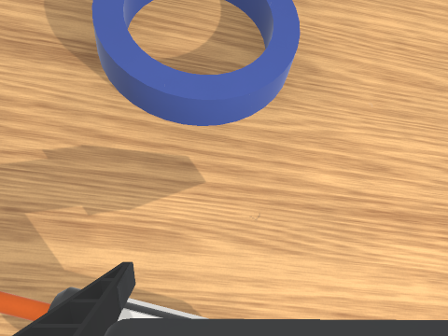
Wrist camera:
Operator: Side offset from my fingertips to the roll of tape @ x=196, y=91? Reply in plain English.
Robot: Close to 48 millimeters to the left.
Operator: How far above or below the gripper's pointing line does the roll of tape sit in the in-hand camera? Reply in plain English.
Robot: A correction of 40 millimeters up.
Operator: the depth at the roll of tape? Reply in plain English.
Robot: 248 millimeters, roughly.
